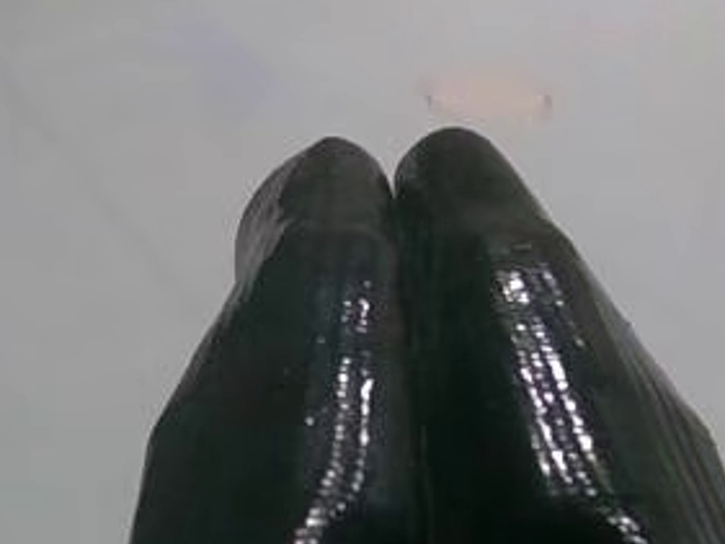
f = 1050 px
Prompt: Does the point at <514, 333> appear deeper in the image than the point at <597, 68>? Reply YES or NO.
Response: NO.

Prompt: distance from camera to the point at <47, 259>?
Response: Approx. 29.6 centimeters.

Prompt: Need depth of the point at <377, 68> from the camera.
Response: Approx. 43.4 centimeters.

